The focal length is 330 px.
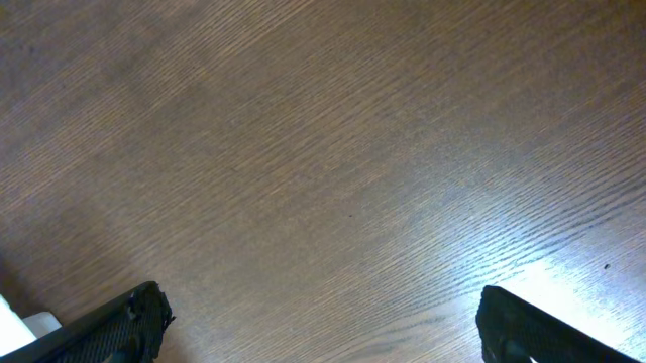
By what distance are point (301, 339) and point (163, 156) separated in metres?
0.20

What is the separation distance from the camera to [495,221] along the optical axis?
26.4 cm

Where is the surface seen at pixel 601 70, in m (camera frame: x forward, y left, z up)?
(0.246, -0.213, 0.084)

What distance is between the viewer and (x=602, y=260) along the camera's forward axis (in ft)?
0.86

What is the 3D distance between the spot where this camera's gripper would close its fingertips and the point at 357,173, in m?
0.18

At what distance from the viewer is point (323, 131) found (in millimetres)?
264

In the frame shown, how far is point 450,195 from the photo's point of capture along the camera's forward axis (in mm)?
264

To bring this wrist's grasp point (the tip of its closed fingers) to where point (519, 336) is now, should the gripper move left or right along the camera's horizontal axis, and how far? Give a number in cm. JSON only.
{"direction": "right", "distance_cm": 4.7}

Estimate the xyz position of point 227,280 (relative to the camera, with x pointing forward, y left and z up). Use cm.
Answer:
(28.3, 8.0, -8.7)

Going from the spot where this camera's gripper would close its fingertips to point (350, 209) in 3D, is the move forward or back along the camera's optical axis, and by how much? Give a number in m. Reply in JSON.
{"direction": "forward", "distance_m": 0.175}

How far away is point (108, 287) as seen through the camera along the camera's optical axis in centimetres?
29.0

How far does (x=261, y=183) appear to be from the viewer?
0.27 meters

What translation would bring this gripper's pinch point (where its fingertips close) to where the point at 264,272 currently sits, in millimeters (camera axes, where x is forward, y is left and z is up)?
(186, 47, -45)

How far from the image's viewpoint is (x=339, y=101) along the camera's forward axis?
0.854 ft

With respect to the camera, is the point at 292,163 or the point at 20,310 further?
the point at 20,310

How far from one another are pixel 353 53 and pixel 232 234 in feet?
0.58

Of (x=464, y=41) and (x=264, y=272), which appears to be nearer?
(x=464, y=41)

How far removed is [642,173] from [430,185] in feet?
0.54

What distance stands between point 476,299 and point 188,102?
29.1 centimetres

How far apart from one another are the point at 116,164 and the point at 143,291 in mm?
235

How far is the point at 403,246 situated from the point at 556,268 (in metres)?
0.13

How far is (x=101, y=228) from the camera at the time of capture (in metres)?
0.28

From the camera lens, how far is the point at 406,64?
254 millimetres

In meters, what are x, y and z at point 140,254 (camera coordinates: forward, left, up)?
(0.285, 0.157, -0.065)
